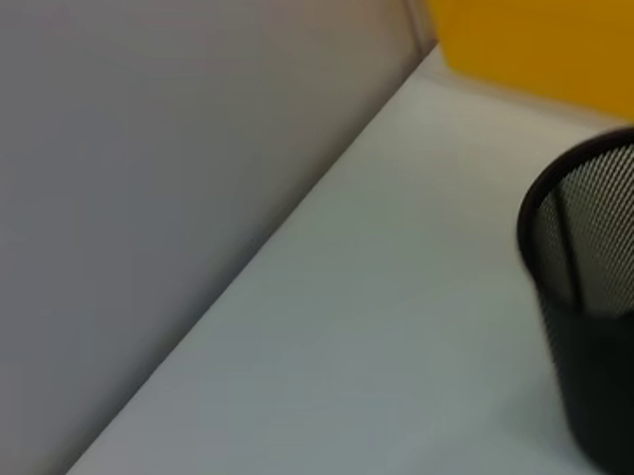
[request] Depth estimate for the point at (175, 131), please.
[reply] about 45.7cm
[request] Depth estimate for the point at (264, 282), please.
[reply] about 50.6cm
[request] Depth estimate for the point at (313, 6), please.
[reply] about 50.2cm
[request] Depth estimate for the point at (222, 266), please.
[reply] about 50.7cm
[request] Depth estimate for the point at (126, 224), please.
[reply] about 45.2cm
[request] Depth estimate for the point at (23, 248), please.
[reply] about 41.3cm
